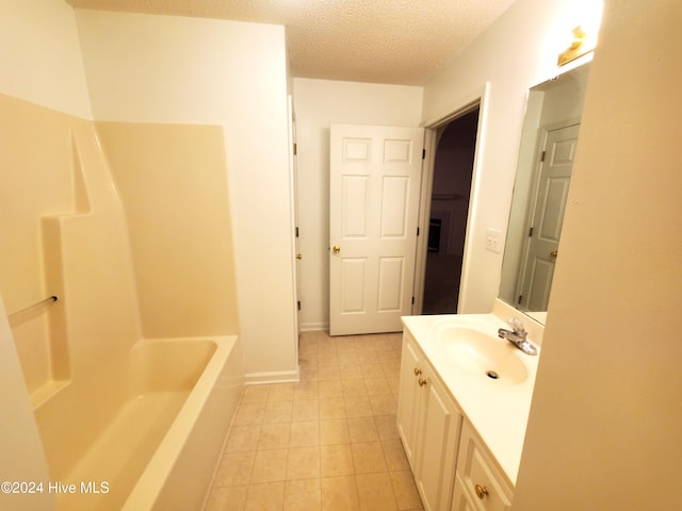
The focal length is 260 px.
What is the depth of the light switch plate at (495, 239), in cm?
148.0
